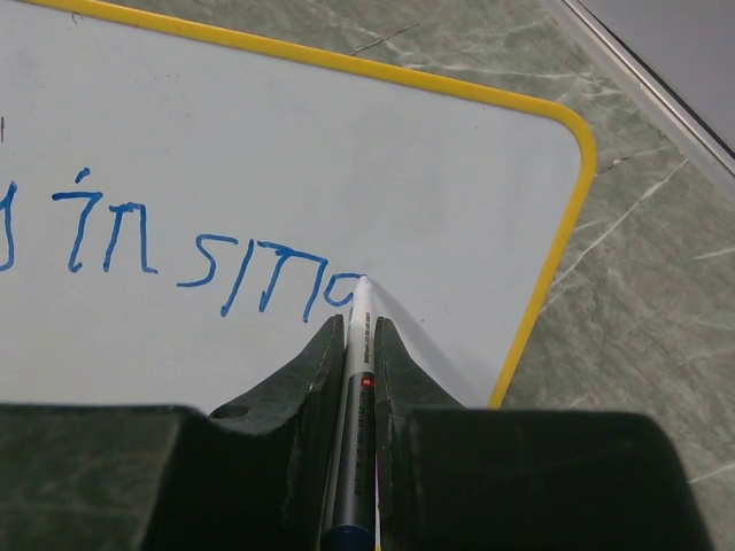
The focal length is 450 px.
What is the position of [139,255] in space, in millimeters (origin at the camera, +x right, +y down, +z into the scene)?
(-112, -9, 212)

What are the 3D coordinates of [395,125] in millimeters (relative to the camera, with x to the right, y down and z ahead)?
(7, -60, 183)

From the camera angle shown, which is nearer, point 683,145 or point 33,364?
point 33,364

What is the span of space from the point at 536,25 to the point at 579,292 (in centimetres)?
27.1

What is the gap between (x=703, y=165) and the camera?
1.318 ft

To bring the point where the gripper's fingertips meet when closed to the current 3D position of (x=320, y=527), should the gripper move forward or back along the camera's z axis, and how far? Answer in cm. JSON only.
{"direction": "back", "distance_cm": 6.4}

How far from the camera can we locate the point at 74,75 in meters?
0.179

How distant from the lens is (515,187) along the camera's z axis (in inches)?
7.48

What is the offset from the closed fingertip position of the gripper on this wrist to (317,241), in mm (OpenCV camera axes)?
(-22, -33, 56)

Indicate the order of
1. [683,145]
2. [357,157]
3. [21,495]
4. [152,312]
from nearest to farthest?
[21,495], [357,157], [152,312], [683,145]

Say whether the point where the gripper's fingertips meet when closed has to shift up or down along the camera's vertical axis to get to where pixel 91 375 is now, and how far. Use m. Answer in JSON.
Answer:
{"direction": "down", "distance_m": 0.037}

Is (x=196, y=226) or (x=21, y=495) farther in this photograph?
(x=196, y=226)

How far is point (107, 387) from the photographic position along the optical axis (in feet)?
0.808

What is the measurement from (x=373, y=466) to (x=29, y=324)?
0.750 ft

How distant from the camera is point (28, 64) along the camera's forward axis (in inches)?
7.01

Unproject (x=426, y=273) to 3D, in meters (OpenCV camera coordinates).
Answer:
(0.023, 0.000, 0.208)

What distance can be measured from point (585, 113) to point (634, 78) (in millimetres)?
69

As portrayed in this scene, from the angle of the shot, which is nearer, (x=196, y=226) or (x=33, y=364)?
(x=196, y=226)

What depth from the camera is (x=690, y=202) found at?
15.04 inches

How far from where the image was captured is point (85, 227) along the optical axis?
8.16 inches

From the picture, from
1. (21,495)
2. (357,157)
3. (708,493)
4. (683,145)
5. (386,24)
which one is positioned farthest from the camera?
(386,24)

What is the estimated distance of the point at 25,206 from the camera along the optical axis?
0.671 feet

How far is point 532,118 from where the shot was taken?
0.179 m

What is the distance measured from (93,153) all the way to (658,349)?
1.263ft

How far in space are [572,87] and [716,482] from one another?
34.1 cm

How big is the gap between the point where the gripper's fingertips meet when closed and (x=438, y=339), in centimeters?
8.1

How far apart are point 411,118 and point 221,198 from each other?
0.089 metres
